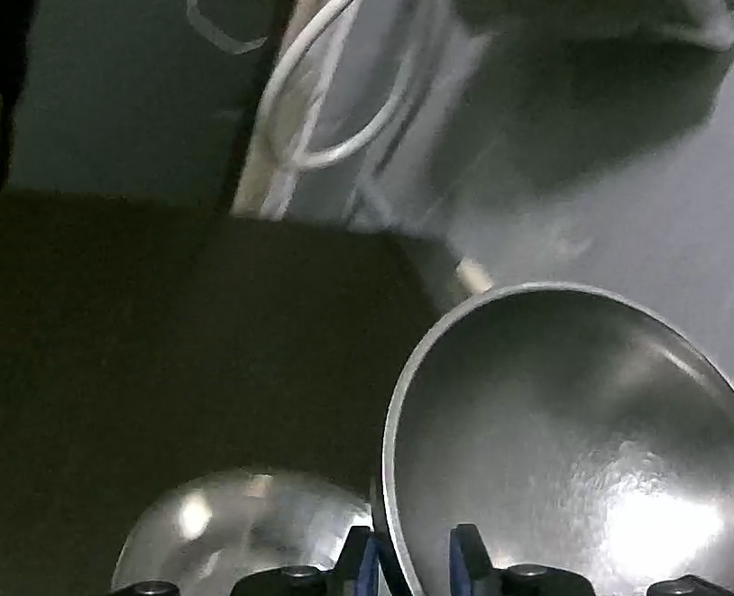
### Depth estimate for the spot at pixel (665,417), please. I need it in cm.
approximately 20.0cm

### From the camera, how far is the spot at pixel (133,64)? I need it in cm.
approximately 109.7cm

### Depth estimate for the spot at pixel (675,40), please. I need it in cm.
approximately 44.3cm

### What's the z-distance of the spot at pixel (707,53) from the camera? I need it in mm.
approximately 456mm

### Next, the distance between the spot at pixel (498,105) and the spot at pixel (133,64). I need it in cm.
approximately 71.6cm

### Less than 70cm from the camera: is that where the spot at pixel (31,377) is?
yep

